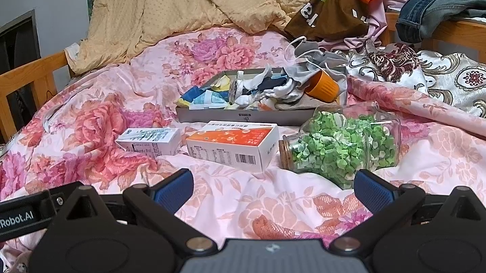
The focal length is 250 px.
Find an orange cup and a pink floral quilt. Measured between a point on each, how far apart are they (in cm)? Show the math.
Orange cup: pixel (324, 86), depth ≈ 39.8 cm
Pink floral quilt: pixel (111, 92), depth ≈ 48.4 cm
Offset in the image plane ≈ 44.7 cm
Depth offset = 48.4 − 39.8 = 8.6 cm
Distance = √(offset in the image plane² + depth offset²) = √(44.7² + 8.6²) = 45.5 cm
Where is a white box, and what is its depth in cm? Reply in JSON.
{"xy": [149, 140], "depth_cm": 36.3}
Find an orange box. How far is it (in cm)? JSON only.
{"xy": [233, 144], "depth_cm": 33.2}
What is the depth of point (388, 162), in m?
0.300
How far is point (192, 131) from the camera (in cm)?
44.2
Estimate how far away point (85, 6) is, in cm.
106.4
